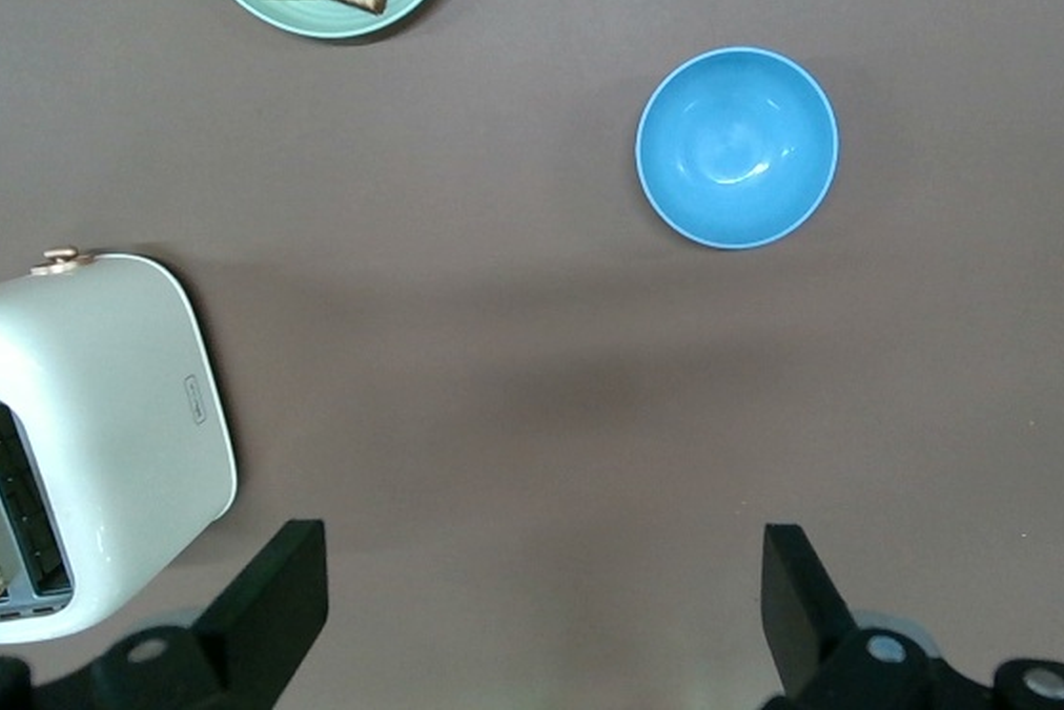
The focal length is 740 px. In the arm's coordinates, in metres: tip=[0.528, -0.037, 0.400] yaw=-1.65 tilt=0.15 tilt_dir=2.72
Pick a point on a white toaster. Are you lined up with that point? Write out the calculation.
White toaster: at (107, 466)
Where the gripper would land: (609, 218)
Error right in the image ≈ -0.309 m
Error up in the image ≈ -0.128 m
Image right, in the arm's axes = (cos(yaw), sin(yaw)) = (cos(-1.65), sin(-1.65)) = (-0.079, -0.997)
Image up, in the arm's axes = (-sin(yaw), cos(yaw)) = (0.997, -0.079)
Move = error right × image right + error up × image up = -0.309 × (-0.079, -0.997) + (-0.128) × (0.997, -0.079) = (-0.103, 0.318) m
Target = tip + move = (0.528, -0.037) + (-0.103, 0.318) = (0.425, 0.281) m
Length of the move = √((-0.103)² + 0.318²) = 0.334 m
Lined up (within 0.02 m)? 0.334 ≥ 0.02, so no
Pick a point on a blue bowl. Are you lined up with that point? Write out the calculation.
Blue bowl: at (738, 136)
Where the gripper would land: (609, 218)
Error right in the image ≈ 0.094 m
Error up in the image ≈ 0.061 m
Image right, in the arm's axes = (cos(yaw), sin(yaw)) = (cos(-1.65), sin(-1.65)) = (-0.079, -0.997)
Image up, in the arm's axes = (-sin(yaw), cos(yaw)) = (0.997, -0.079)
Move = error right × image right + error up × image up = 0.094 × (-0.079, -0.997) + 0.061 × (0.997, -0.079) = (0.053, -0.099) m
Target = tip + move = (0.528, -0.037) + (0.053, -0.099) = (0.581, -0.136) m
Length of the move = √(0.053² + (-0.099)²) = 0.112 m
Lined up (within 0.02 m)? 0.112 ≥ 0.02, so no
